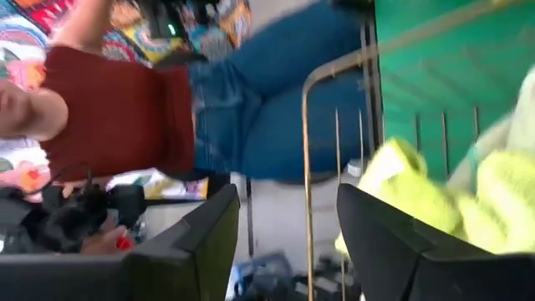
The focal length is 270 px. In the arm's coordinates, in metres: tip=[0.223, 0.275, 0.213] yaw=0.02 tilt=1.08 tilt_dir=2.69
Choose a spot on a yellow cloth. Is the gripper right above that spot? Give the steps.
Yellow cloth: pixel (489, 218)
Where the gripper would land: (503, 180)
Error right in the picture ≈ 0.020 m, after correcting for the viewing angle (in raw pixels, the point is left of the landing spot)
Error up in the picture ≈ -0.019 m
Picture right, in the arm's axes = (cos(yaw), sin(yaw)) = (cos(0.02), sin(0.02)) = (1.000, 0.020)
Picture up, in the arm's axes = (-sin(yaw), cos(yaw)) = (-0.020, 1.000)
Move = error right * picture right + error up * picture up = 0.020 * (1.000, 0.020) + (-0.019) * (-0.020, 1.000) = (0.020, -0.019) m
Target = tip + move = (0.223, 0.275) + (0.020, -0.019) = (0.243, 0.256) m
Length of the move = sqrt(0.020^2 + (-0.019)^2) = 0.028 m
Lined up (within 0.02 m)? 0.028 >= 0.02, so no
